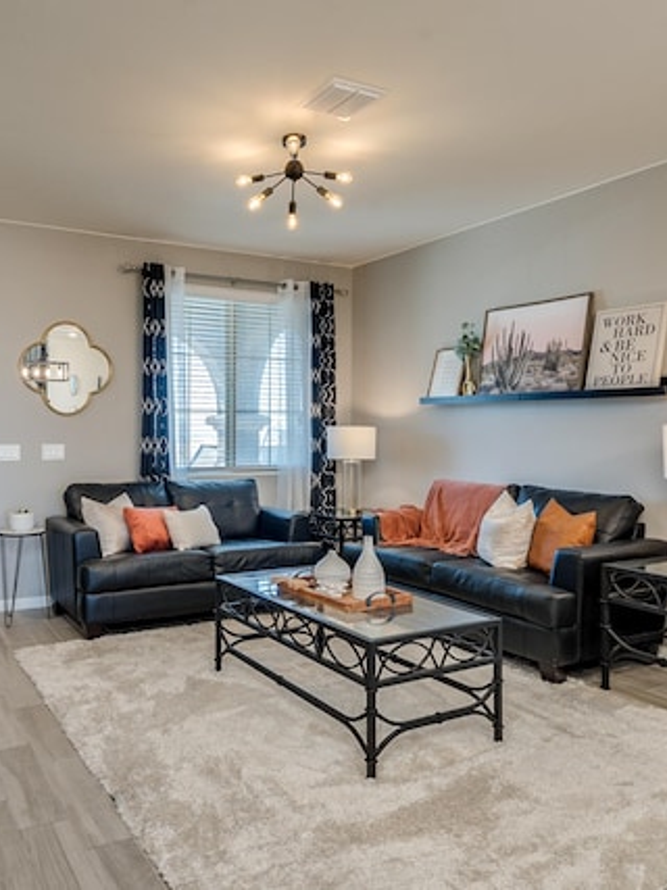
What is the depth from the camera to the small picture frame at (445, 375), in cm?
538.3
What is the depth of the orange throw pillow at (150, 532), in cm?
467.6
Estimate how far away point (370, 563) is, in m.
3.09
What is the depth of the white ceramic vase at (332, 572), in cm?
325.0
